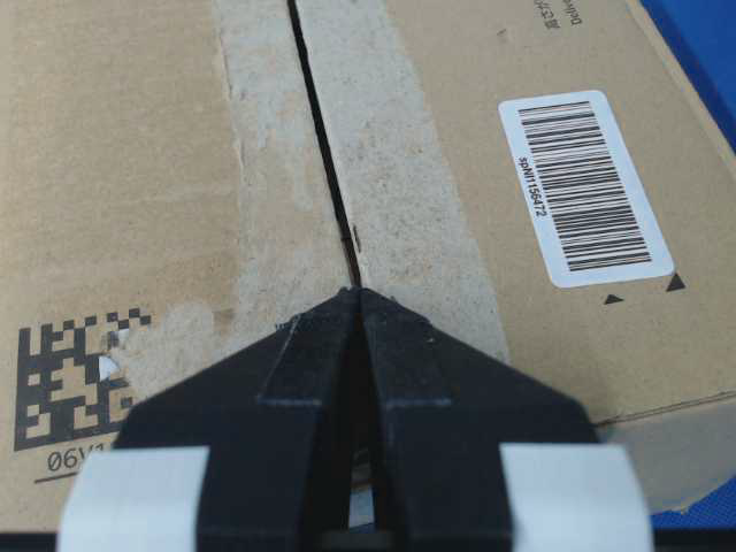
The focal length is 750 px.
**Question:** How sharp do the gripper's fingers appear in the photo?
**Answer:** Somewhat blurry

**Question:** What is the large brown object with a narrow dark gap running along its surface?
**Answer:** It is a cardboard box.

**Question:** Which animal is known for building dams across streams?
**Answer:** The beaver is known for building dams across streams.

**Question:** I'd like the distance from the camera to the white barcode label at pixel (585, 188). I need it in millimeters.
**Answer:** 183 mm

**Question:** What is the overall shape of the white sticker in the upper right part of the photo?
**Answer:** Rectangular with rounded corners

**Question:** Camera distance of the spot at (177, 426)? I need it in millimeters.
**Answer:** 91 mm

